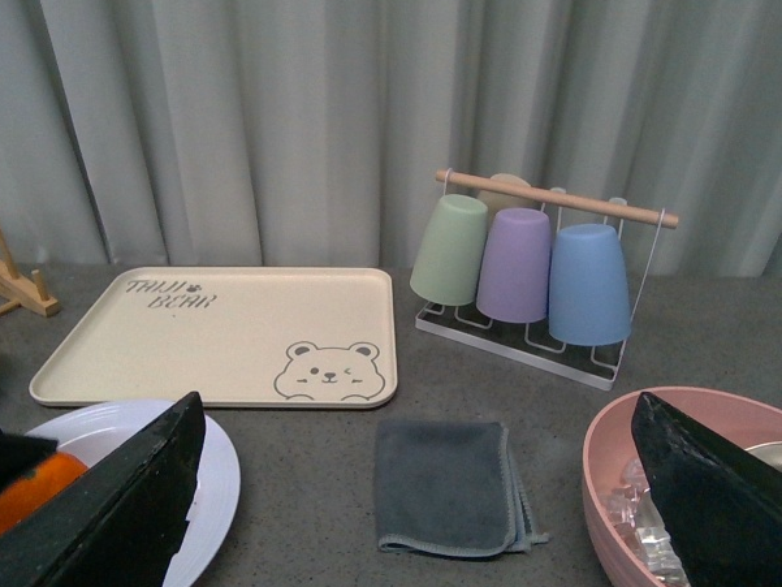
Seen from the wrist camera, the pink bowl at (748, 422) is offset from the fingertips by 28.4 centimetres to the right.
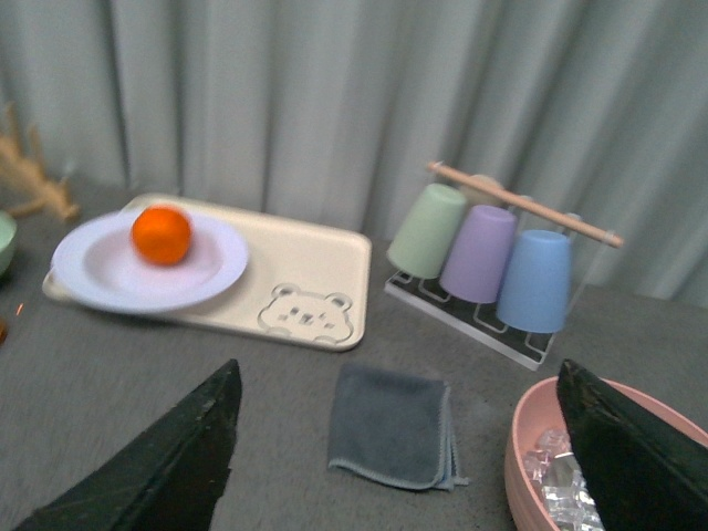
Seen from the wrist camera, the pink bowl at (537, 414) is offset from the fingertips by 16.0 centimetres to the right.
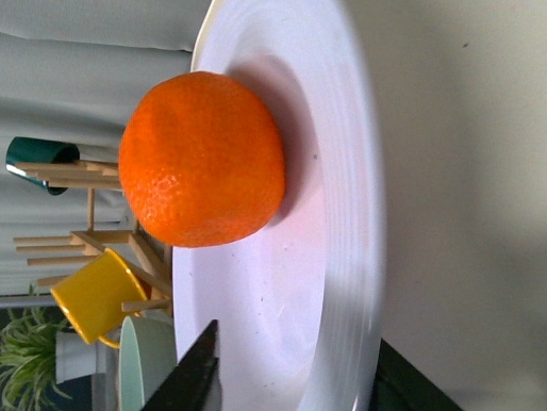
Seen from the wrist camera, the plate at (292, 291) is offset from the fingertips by 1.4 centimetres to the right.
